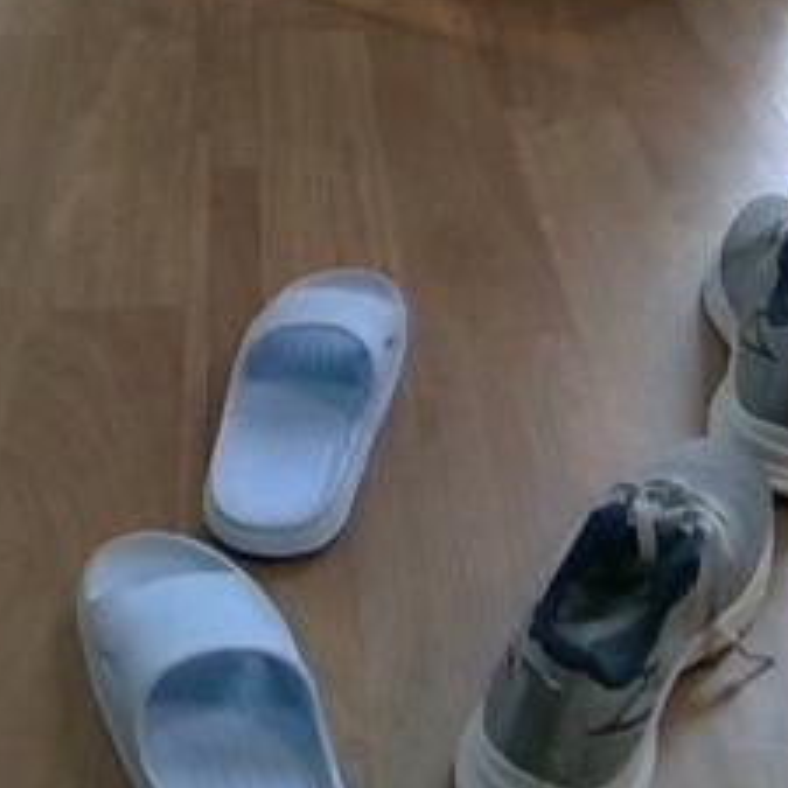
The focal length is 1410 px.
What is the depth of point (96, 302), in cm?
94.2
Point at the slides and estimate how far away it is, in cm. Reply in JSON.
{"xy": [306, 411], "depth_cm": 81.3}
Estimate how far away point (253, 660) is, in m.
0.66
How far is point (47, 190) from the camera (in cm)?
106.4
